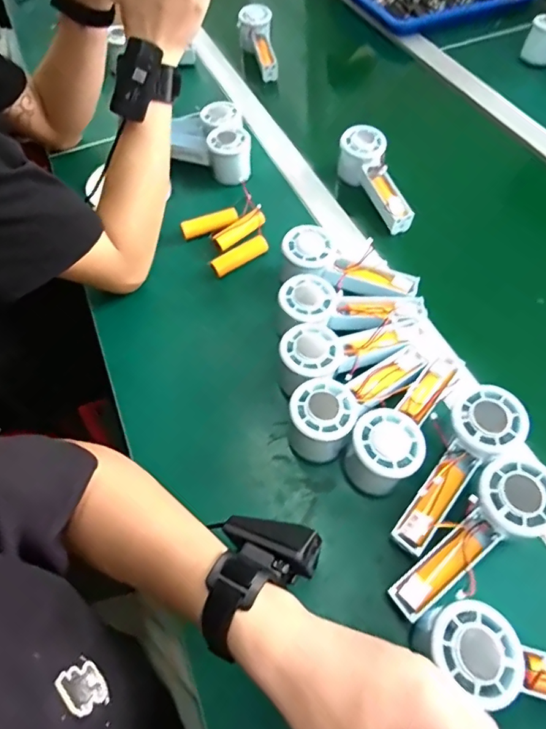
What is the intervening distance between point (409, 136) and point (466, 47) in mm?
227

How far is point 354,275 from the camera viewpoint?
1.681 feet

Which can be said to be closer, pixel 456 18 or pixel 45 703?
pixel 45 703

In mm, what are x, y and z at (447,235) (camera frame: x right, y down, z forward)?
(373, -278, 1013)

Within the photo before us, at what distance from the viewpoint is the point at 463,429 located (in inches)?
16.26

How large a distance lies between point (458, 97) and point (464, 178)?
15.9 cm

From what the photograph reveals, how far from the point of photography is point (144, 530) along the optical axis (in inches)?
14.42

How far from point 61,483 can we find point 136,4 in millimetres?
427

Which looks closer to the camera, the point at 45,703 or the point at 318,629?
the point at 45,703

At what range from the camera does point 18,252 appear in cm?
43.7

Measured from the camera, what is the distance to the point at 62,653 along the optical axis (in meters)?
0.261

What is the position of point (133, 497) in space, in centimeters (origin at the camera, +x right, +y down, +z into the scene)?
(-10.5, 9.8, 37.6)

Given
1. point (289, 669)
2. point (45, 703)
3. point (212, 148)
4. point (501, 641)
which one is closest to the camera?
point (45, 703)

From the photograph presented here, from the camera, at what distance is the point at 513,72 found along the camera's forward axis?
806 millimetres

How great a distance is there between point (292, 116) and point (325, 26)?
23.71 inches

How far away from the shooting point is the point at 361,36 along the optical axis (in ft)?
3.477

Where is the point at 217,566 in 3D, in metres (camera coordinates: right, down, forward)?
(-0.037, 0.130, 0.334)

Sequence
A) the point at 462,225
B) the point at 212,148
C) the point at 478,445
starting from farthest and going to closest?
1. the point at 462,225
2. the point at 212,148
3. the point at 478,445

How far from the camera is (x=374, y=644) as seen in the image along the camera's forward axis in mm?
310

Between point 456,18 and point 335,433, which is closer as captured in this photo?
point 335,433

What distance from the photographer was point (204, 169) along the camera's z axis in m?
0.673

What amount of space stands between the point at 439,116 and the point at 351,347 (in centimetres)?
73.8

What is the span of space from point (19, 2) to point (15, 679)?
1291mm
